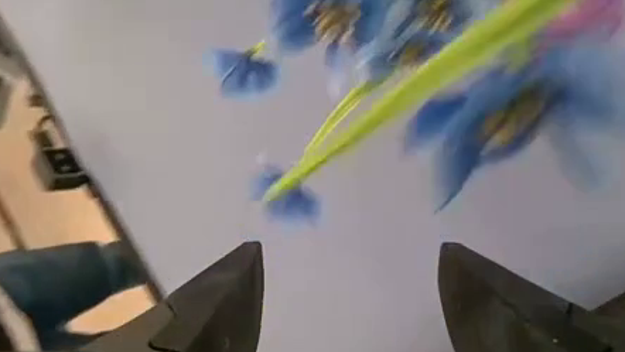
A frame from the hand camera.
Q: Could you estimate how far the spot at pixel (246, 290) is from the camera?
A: I'd say 86 millimeters.
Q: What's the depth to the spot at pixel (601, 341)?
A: Depth: 61 millimeters.
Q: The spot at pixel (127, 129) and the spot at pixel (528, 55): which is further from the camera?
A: the spot at pixel (127, 129)
